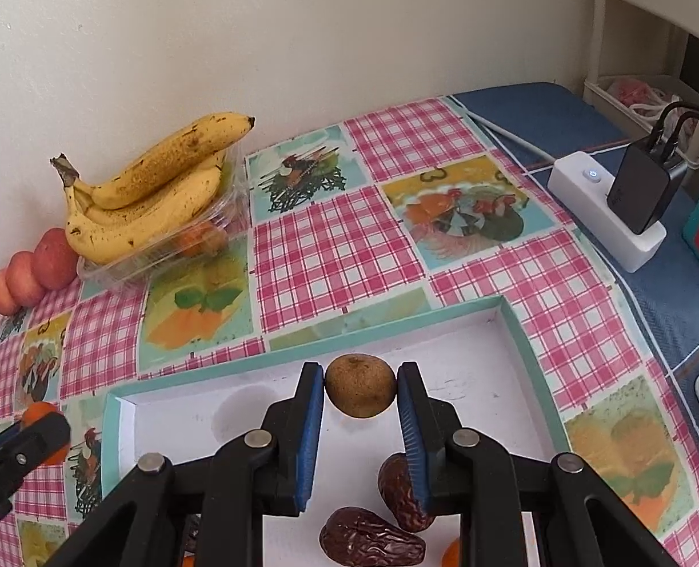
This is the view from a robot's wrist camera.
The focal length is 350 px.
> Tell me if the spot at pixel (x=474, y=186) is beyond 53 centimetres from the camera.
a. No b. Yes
a
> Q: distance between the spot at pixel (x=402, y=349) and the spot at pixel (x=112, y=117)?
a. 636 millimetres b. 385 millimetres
b
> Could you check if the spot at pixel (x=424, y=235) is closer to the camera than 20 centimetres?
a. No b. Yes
a
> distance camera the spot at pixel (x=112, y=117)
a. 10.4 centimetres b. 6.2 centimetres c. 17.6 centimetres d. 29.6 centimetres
d
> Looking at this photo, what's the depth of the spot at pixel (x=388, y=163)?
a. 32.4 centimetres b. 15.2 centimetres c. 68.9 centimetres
a
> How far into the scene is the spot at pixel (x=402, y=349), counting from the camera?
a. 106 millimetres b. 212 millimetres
b
